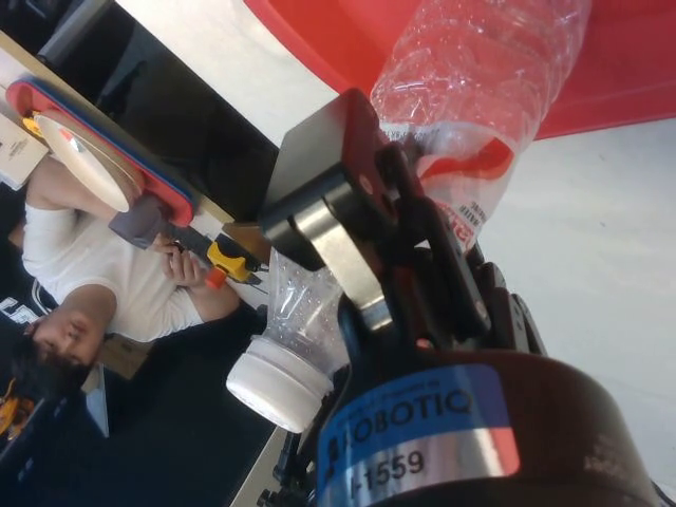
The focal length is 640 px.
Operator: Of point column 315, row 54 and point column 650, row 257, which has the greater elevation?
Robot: point column 315, row 54
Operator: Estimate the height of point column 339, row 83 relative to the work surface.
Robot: 28 mm
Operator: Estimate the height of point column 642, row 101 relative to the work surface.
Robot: 15 mm
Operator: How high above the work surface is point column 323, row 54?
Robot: 26 mm
